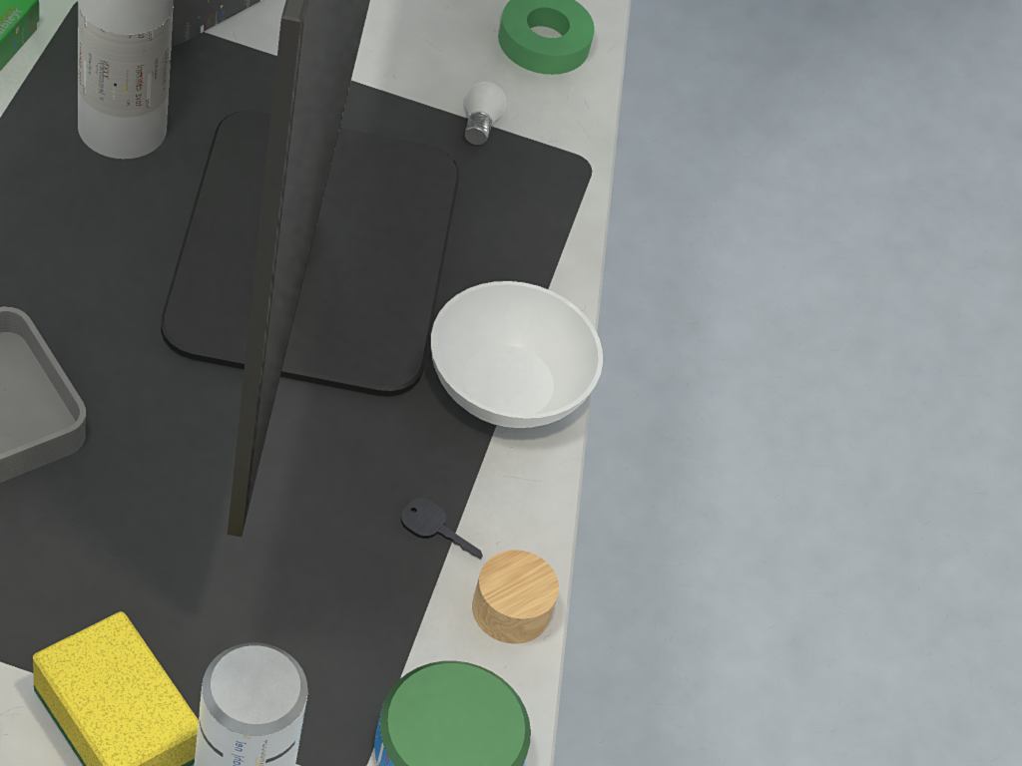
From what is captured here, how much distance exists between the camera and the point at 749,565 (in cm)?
216.9

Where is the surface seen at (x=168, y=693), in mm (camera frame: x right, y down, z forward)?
(-187, 170, 1187)

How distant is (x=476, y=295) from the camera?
4.602 feet

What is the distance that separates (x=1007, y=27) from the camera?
273.6cm

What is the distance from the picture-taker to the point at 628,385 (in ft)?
7.494

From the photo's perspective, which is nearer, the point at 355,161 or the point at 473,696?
the point at 473,696

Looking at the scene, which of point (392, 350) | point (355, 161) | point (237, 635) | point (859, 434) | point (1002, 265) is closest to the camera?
point (237, 635)

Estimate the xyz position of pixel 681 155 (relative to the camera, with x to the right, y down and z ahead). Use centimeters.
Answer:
(19.6, -26.3, 250.5)

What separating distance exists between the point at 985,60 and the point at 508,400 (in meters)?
1.484

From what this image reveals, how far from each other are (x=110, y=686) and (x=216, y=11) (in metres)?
0.565

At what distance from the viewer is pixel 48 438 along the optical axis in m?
1.294

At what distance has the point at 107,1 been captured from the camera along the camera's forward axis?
1.361 meters

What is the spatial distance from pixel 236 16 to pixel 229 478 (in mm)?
407

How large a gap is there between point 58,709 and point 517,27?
64.2 cm

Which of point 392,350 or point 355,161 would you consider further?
point 355,161

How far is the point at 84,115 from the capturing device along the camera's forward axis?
1454 mm

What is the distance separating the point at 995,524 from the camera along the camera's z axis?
7.382 feet
